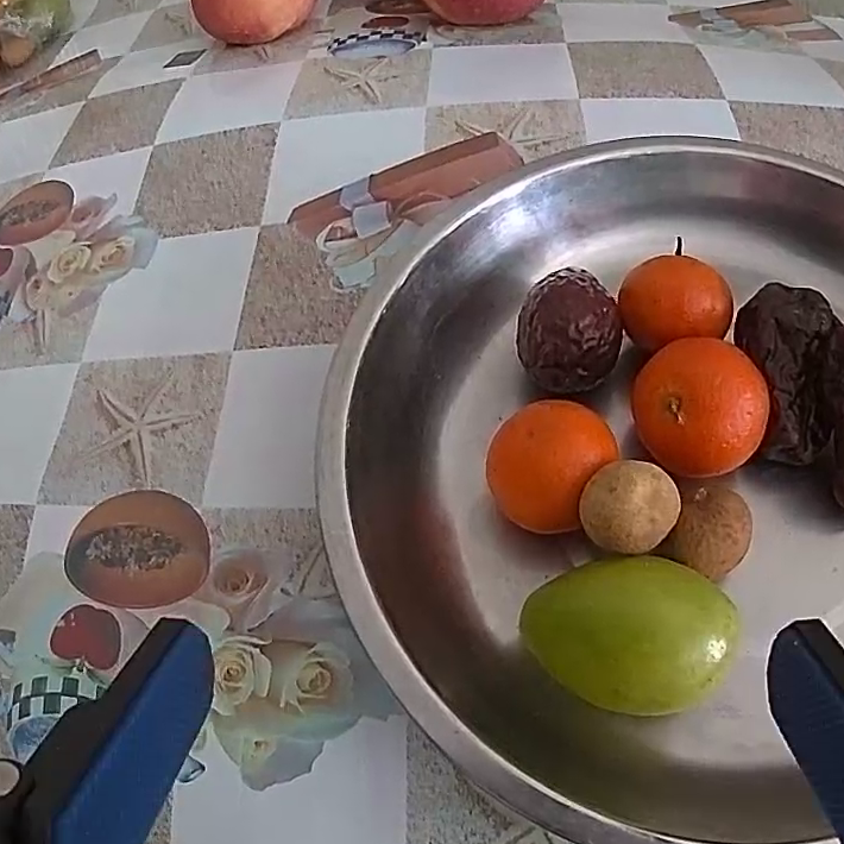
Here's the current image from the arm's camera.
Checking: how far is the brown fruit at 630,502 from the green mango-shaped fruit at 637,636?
Around 1.3in, point to point.
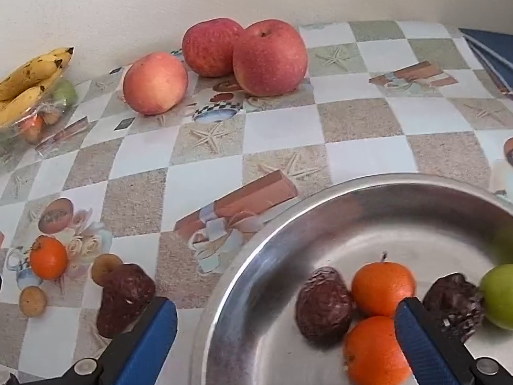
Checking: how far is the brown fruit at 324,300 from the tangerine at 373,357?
Around 1.5in, point to point.
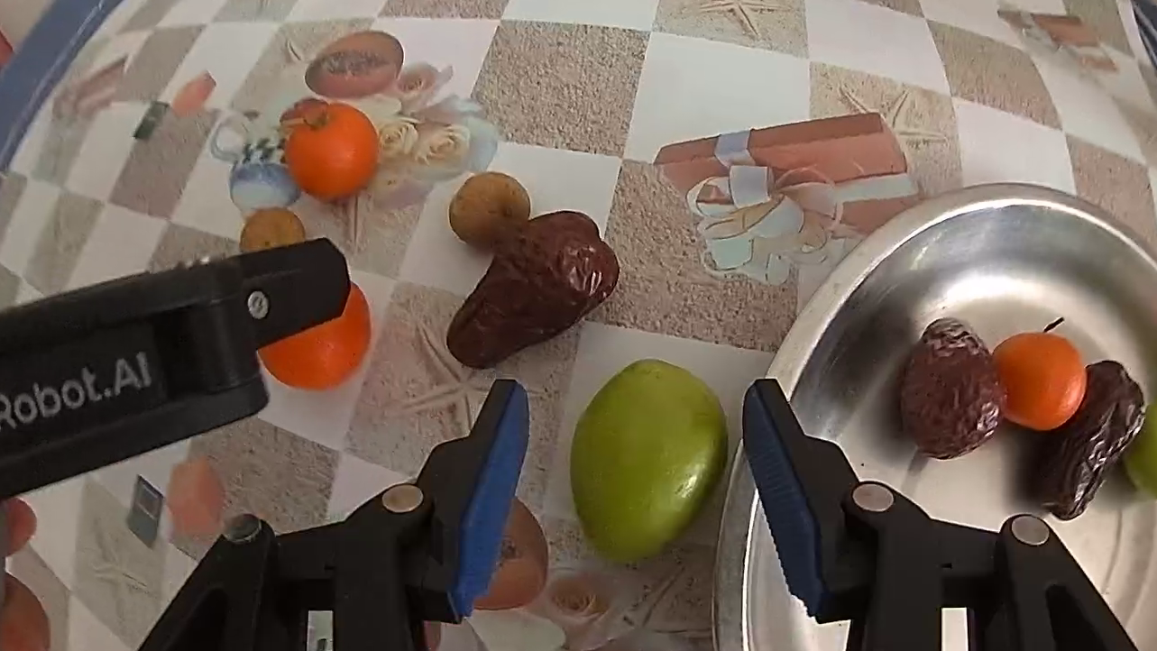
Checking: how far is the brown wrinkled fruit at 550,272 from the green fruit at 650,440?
Around 2.0in, point to point.
